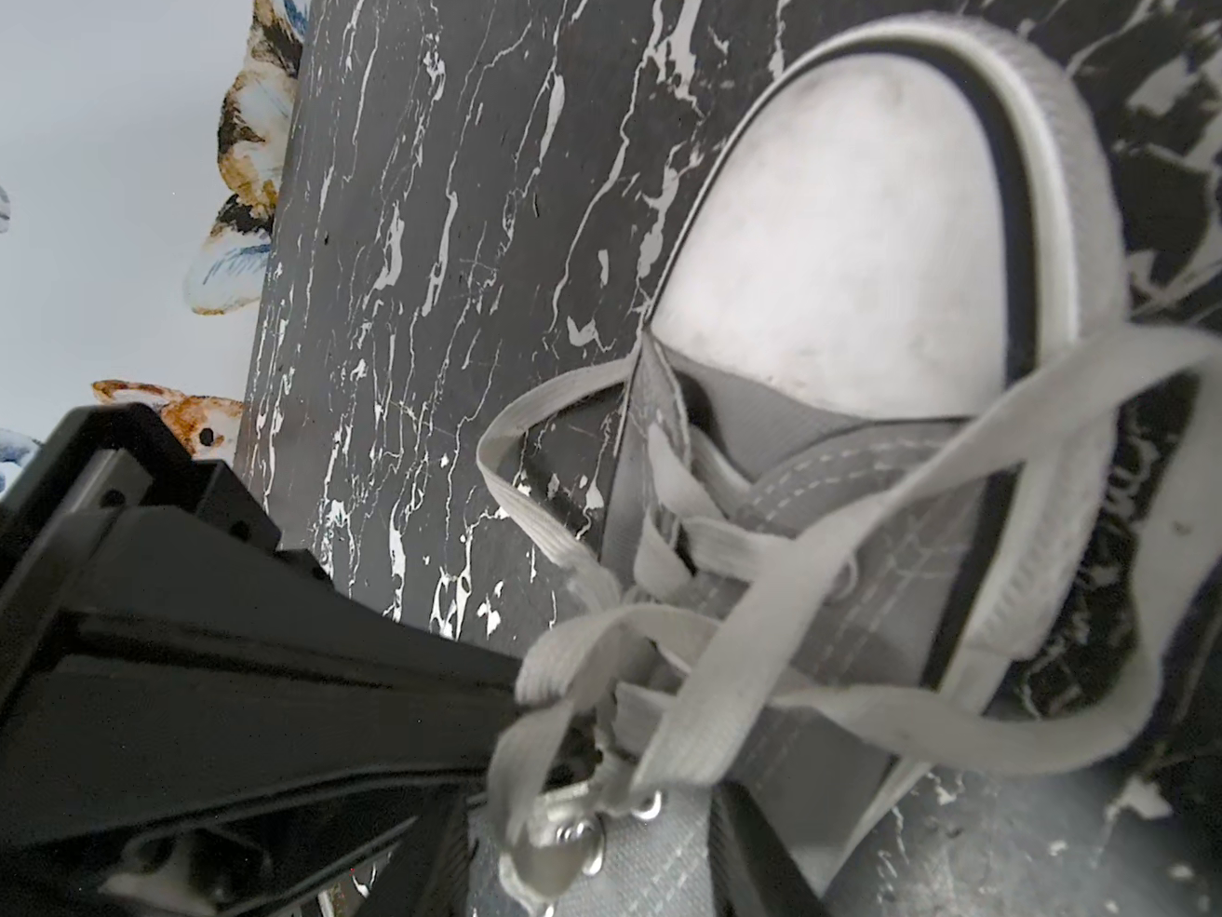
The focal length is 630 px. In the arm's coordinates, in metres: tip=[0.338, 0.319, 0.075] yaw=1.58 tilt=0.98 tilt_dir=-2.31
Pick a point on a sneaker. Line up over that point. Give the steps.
Sneaker: at (880, 373)
Spot straight below the gripper: (624, 819)
Error right in the image ~ 0.035 m
Error up in the image ~ 0.061 m
Image right, in the arm's axes = (cos(yaw), sin(yaw)) = (cos(1.58), sin(1.58)) = (-0.009, 1.000)
Image up, in the arm's axes = (-sin(yaw), cos(yaw)) = (-1.000, -0.009)
Move = error right * image right + error up * image up = 0.035 * (-0.009, 1.000) + 0.061 * (-1.000, -0.009) = (-0.061, 0.034) m
New position = tip + move = (0.338, 0.319) + (-0.061, 0.034) = (0.277, 0.353) m
Distance to move = sqrt((-0.061)**2 + 0.034**2) = 0.070 m
Lined up before the move (within 0.02 m)? 0.070 >= 0.02, so no
